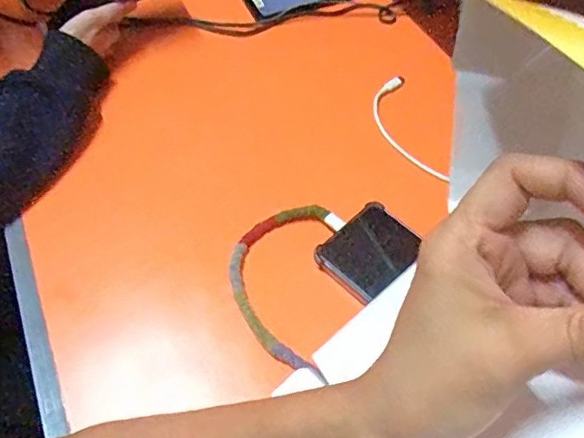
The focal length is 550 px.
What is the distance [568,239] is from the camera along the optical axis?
0.19 m

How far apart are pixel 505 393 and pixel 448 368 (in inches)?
0.79

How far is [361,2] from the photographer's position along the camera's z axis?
26.01 inches

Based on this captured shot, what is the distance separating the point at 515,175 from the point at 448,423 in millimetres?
89

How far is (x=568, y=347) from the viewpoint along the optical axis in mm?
175

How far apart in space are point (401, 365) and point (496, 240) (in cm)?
5.6

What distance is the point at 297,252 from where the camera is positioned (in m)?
0.48

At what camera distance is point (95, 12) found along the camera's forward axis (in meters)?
0.57

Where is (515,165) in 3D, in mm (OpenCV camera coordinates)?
(78, -18, 186)

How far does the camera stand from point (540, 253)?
0.20 m

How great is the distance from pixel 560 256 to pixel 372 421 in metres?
0.09

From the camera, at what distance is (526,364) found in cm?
17.9

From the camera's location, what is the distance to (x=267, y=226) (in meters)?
0.49

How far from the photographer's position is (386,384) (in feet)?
0.65

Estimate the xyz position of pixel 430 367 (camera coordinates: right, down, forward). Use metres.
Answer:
(0.048, 0.052, 0.190)

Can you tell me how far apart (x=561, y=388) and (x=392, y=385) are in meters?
0.07

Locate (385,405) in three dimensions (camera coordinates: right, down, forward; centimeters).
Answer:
(3.4, 6.7, 19.7)

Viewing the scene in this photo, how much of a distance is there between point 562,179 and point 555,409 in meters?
0.09
